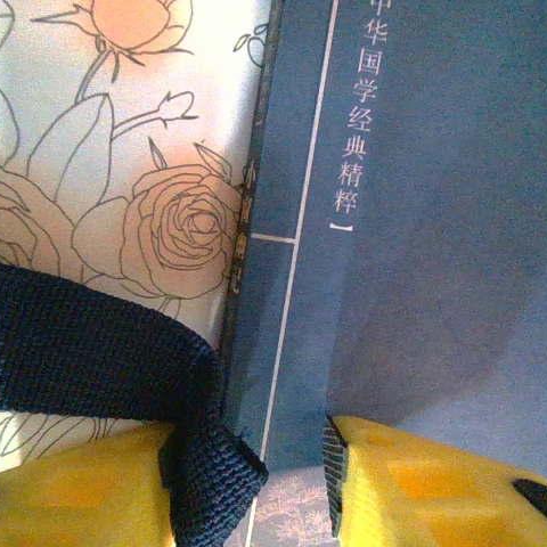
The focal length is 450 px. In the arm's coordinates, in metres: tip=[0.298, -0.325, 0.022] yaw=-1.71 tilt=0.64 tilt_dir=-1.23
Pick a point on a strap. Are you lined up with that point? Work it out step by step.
Strap: at (24, 331)
Spot straight below the gripper: (254, 436)
Gap right in the picture ≈ -0.041 m
Gap up in the picture ≈ 0.030 m
Picture right, in the arm's axes = (cos(yaw), sin(yaw)) = (cos(-1.71), sin(-1.71)) = (-0.139, -0.990)
Picture up, in the arm's axes = (-sin(yaw), cos(yaw)) = (0.990, -0.139)
Move = gap right × picture right + gap up × picture up = -0.041 × (-0.139, -0.990) + 0.030 × (0.990, -0.139) = (0.035, 0.036) m
New position = tip + move = (0.298, -0.325) + (0.035, 0.036) = (0.333, -0.289) m
Length of the move = √(0.035² + 0.036²) = 0.050 m
Lined up (within 0.02 m)? 0.050 ≥ 0.02, so no
